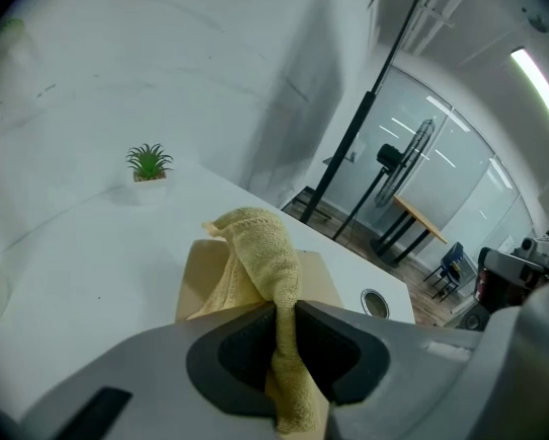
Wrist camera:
Operator: Which is nearest the camera out of the spot at pixel <344, 231> and the cloth at <265, 251>? Tell me briefly.
Robot: The cloth at <265, 251>, it seems.
Operator: Find the distance between the book at <198, 276> and the camera. Tell me briefly.
Robot: About 11.9 cm.
Operator: How far is the spot at pixel <421, 211> from me, looking through this camera? Tell me briefly.
Robot: Maybe 194.8 cm.
Operator: What's nearer the camera in this picture, the spot at pixel <277, 293> or the spot at pixel <333, 134>? Answer in a sentence.
Robot: Pretty sure it's the spot at pixel <277, 293>.
Operator: distance camera the spot at pixel <175, 132>
Answer in a sentence.
Robot: I'd estimate 27.4 cm.
